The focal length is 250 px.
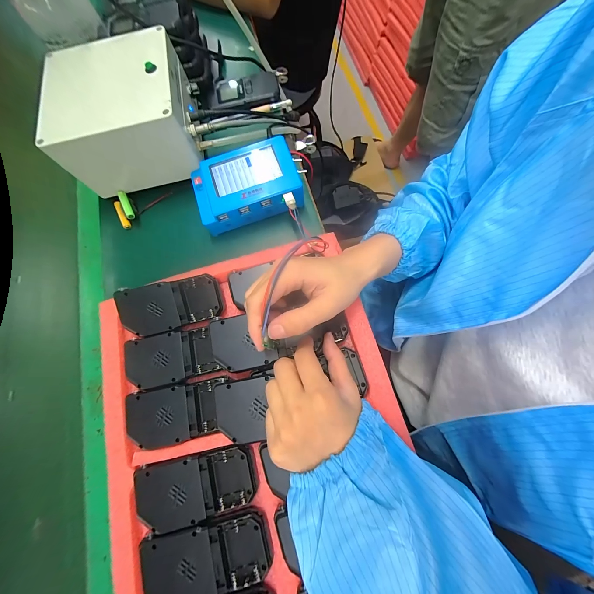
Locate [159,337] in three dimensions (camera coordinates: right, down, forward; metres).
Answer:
(-0.158, 0.047, 0.287)

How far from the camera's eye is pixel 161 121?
285 millimetres

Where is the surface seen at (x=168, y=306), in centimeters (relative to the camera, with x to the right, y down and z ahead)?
(-15.0, 1.1, 29.1)

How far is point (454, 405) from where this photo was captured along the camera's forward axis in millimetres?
300

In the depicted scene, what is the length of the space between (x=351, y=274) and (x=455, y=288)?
0.111 metres

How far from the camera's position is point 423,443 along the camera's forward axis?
0.356m

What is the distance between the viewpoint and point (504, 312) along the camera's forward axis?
212mm

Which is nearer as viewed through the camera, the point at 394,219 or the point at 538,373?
the point at 538,373

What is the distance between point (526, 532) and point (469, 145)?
1.146ft

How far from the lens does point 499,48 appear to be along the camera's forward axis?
505mm

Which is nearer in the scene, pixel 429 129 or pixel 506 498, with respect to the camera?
pixel 506 498

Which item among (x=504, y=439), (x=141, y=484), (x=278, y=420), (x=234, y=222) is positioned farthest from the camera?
(x=234, y=222)

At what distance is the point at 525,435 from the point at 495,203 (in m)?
0.195

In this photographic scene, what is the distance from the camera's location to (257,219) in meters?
0.347

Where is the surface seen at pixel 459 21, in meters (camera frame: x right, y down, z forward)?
(0.332, -0.563, 0.510)

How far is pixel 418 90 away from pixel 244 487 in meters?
1.164

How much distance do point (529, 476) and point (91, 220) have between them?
58.0 centimetres

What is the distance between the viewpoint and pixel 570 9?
0.181 meters

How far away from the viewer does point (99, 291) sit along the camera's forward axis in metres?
0.340

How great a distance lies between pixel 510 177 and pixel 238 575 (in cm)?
42.4

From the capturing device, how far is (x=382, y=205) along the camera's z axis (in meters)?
0.758

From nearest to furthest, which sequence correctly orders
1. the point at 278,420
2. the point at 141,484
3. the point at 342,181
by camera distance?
1. the point at 278,420
2. the point at 141,484
3. the point at 342,181
